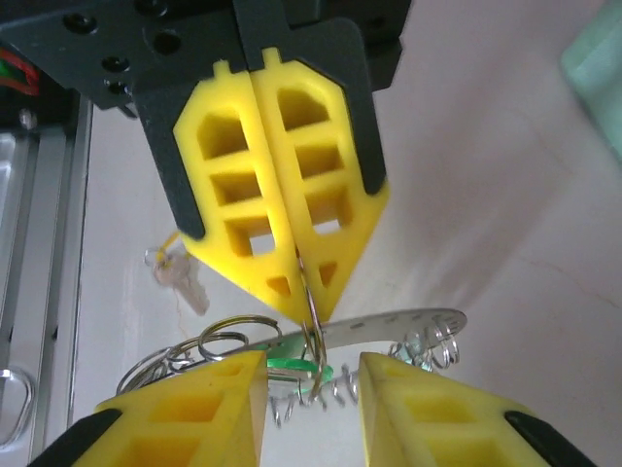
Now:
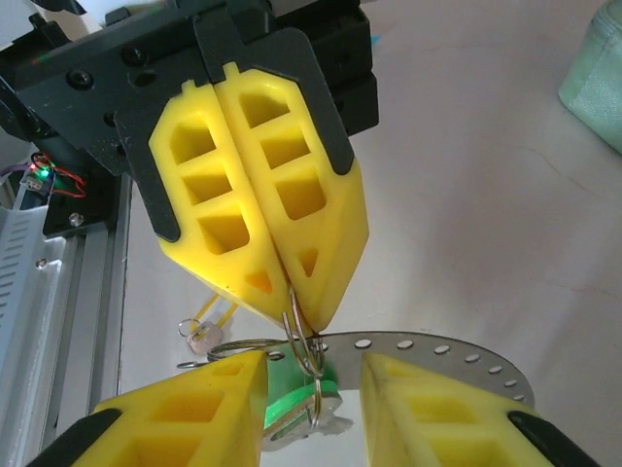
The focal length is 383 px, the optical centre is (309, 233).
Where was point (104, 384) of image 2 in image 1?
[62, 304]
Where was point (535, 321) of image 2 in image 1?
[491, 288]
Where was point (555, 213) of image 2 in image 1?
[530, 185]
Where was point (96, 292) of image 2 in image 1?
[53, 206]
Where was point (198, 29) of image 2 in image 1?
moved
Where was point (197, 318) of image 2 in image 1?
[164, 247]
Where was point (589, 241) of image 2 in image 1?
[554, 218]
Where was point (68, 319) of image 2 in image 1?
[21, 232]
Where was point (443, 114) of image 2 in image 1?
[442, 60]
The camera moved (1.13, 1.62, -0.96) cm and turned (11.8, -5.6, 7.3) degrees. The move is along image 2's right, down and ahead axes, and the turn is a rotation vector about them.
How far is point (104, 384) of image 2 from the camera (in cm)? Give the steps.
Same point in image 1: (62, 304)
Lens distortion: small
Corrected for the turn = (62, 304) rotated by (-11.8, 5.6, -7.3) degrees = (113, 413)
Shift in y = 413 − 384 = 29 px
Pixels from centre = 413 − 233 = 180 px
Depth = (focal length × move down − pixels from centre × move ahead) / shift = (383 × 1.62 − 180 × (-0.96)) / 29 = (620.46 − (-172.8)) / 29 = 793.26 / 29 = 27.4 cm
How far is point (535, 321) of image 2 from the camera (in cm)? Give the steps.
Same point in image 1: (491, 288)
Lens distortion: small
Corrected for the turn = (491, 288) rotated by (-11.8, 5.6, -7.3) degrees = (561, 348)
Shift in y = 348 − 321 = 27 px
Pixels from centre = 348 − 233 = 115 px
Depth = (focal length × move down − pixels from centre × move ahead) / shift = (383 × 1.62 − 115 × (-0.96)) / 27 = (620.46 − (-110.4)) / 27 = 730.86 / 27 = 27.1 cm
